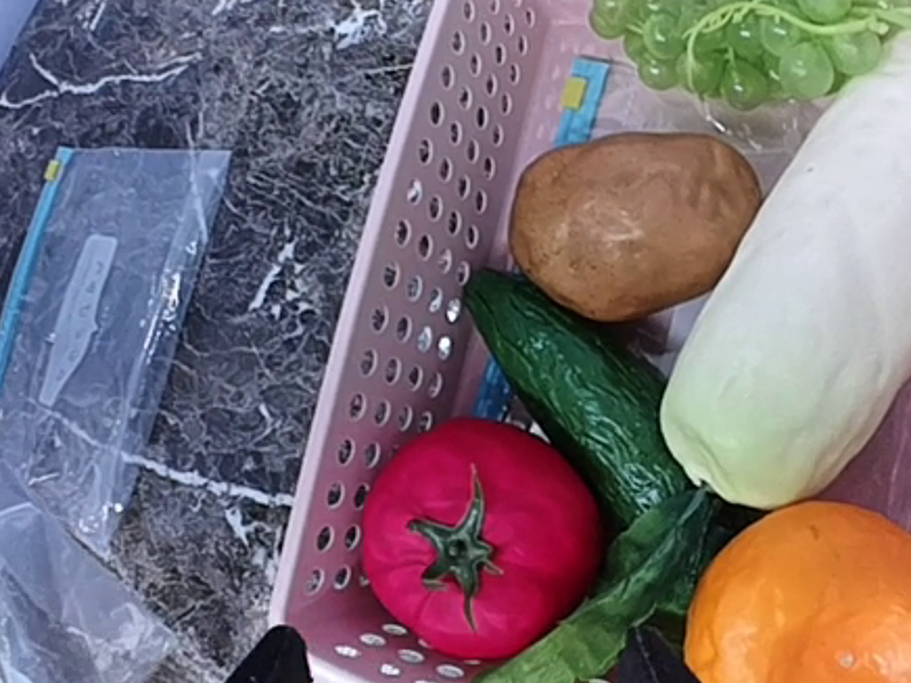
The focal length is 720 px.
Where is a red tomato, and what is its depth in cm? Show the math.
Position in the image: (483, 527)
Opposite edges: (397, 618), (560, 455)
Size in pixels = sqrt((560 - 397)^2 + (618 - 455)^2) = 231 px
Physical size: about 7.2 cm
Distance = focal length * physical size / size in pixels = 720 * 7.2 / 231 = 22.4 cm
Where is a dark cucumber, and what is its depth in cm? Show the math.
Position in the image: (594, 397)
Opposite edges: (532, 417), (624, 348)
Size in pixels = sqrt((624 - 532)^2 + (417 - 348)^2) = 115 px
Physical size: about 4.0 cm
Distance = focal length * physical size / size in pixels = 720 * 4.0 / 115 = 25.0 cm
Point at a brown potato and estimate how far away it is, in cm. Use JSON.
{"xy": [632, 220], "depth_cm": 22.0}
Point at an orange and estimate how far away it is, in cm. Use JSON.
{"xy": [826, 638], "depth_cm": 14.5}
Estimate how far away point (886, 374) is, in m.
0.167
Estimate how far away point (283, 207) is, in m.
0.352
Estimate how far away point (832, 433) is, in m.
0.166
